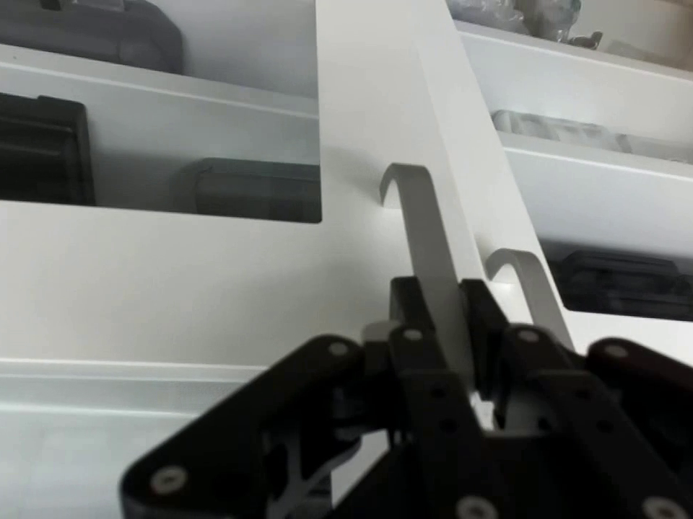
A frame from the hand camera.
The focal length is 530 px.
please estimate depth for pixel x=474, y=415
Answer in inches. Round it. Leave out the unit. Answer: 4
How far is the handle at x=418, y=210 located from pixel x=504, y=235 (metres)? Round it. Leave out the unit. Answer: 0.11
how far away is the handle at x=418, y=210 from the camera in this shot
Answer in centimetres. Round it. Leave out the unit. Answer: 19
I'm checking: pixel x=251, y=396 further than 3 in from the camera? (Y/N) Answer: Y
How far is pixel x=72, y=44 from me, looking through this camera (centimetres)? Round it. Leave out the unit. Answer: 48
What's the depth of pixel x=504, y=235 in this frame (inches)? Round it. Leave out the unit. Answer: 11
